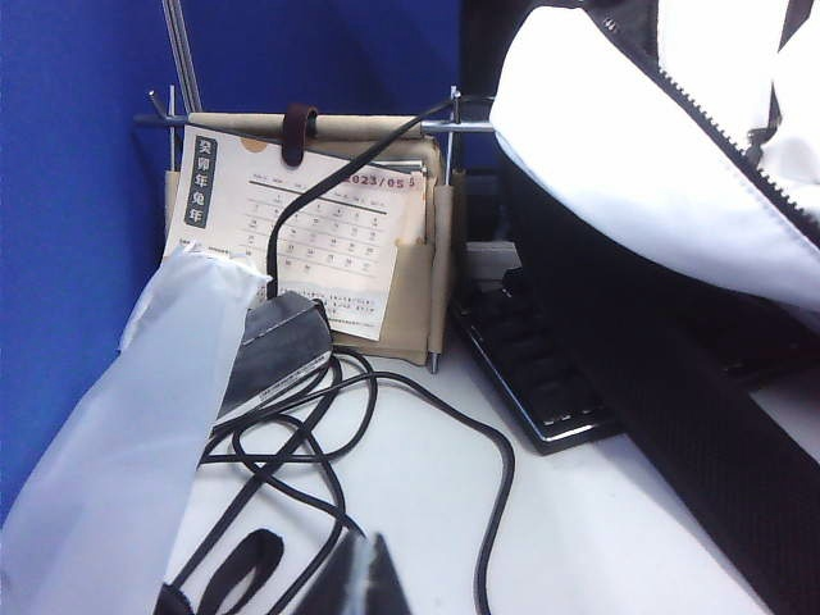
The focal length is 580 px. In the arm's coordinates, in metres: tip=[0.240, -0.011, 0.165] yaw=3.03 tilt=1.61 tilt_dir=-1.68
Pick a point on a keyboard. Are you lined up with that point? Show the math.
Keyboard: at (532, 360)
Spot straight below the gripper: below the picture
Offset right in the picture: about 0.067 m
Offset up in the picture: about 0.237 m
Picture right, in the arm's axes = (cos(yaw), sin(yaw)) = (cos(3.03), sin(3.03)) = (-0.994, 0.111)
Picture up, in the arm's axes = (-sin(yaw), cos(yaw)) = (-0.111, -0.994)
Move = offset right * picture right + offset up * picture up = 0.067 * (-0.994, 0.111) + 0.237 * (-0.111, -0.994) = (-0.093, -0.228) m
Goal = tip + move = (0.240, -0.011) + (-0.093, -0.228) = (0.147, -0.239) m
Distance to move = sqrt((-0.093)^2 + (-0.228)^2) = 0.246 m
Lined up (within 0.02 m)? 0.246 >= 0.02, so no
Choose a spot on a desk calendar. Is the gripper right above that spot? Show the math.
Desk calendar: at (309, 231)
Spot straight below the gripper: below the picture
Offset right in the picture: about -0.074 m
Offset up in the picture: about 0.312 m
Picture right, in the arm's axes = (cos(yaw), sin(yaw)) = (cos(3.03), sin(3.03)) = (-0.994, 0.111)
Picture up, in the arm's axes = (-sin(yaw), cos(yaw)) = (-0.111, -0.994)
Move = offset right * picture right + offset up * picture up = -0.074 * (-0.994, 0.111) + 0.312 * (-0.111, -0.994) = (0.039, -0.318) m
Goal = tip + move = (0.240, -0.011) + (0.039, -0.318) = (0.279, -0.329) m
Distance to move = sqrt(0.039^2 + (-0.318)^2) = 0.320 m
Lined up (within 0.02 m)? 0.320 >= 0.02, so no
